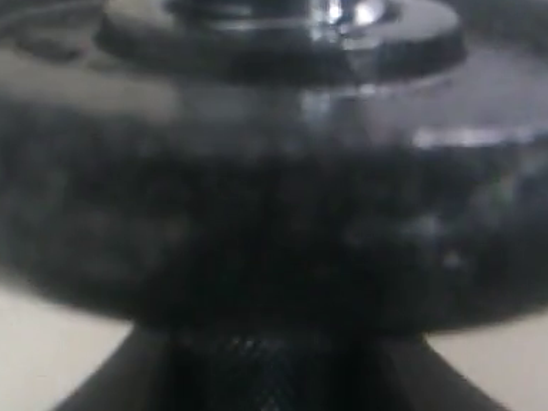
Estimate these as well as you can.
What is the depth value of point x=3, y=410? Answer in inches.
10.4
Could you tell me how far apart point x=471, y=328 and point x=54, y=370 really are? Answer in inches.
6.0
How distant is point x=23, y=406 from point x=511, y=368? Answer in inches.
6.9
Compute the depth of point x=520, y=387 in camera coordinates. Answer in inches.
9.3
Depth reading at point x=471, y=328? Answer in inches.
9.5
